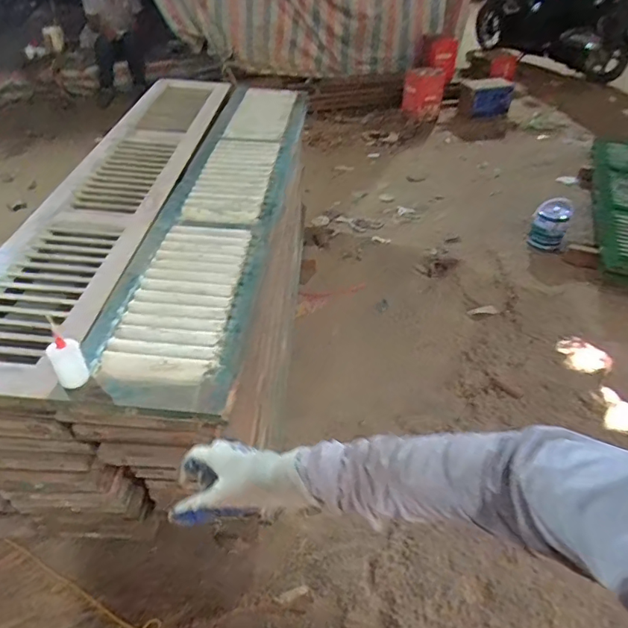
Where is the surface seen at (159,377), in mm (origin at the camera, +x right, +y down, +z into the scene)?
(-297, 123, 960)

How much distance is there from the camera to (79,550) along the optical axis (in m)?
1.417

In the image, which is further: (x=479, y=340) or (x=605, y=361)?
(x=479, y=340)

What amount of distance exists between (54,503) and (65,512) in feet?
0.191

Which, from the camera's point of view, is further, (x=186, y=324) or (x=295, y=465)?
(x=186, y=324)

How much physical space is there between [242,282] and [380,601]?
955 mm

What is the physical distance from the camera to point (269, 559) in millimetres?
1458

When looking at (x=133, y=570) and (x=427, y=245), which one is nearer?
(x=133, y=570)

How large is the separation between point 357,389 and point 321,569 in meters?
0.682

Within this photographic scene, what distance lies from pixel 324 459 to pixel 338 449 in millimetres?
18

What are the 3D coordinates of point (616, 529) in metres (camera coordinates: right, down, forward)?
(0.171, 0.122, 0.281)

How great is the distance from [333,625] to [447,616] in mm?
306

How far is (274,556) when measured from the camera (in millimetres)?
1466

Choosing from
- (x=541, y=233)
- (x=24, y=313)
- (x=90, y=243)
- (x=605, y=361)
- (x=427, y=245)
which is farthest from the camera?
(x=427, y=245)

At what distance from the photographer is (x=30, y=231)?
139.1 centimetres

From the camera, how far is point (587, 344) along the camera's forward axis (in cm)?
207.2

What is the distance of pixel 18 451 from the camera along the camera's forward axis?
1.094 meters

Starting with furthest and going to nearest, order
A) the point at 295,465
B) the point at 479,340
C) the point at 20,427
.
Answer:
the point at 479,340, the point at 20,427, the point at 295,465

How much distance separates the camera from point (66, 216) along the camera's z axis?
4.724 feet

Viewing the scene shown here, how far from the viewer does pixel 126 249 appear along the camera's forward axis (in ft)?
4.287

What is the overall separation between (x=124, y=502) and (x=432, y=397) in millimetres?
1240

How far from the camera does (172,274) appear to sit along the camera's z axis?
4.011 feet

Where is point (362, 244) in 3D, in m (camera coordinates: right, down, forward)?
(0.271, -0.392, 2.799)
